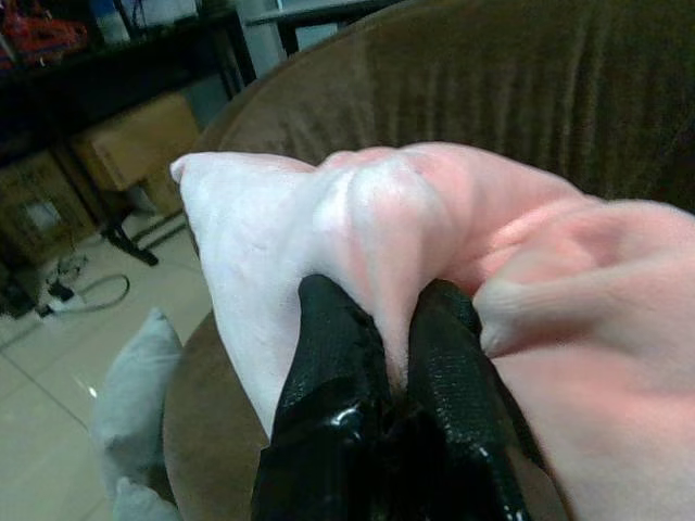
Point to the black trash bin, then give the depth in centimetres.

not found

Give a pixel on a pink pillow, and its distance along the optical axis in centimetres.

(x=358, y=213), 8 centimeters

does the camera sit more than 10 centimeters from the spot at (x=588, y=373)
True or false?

false

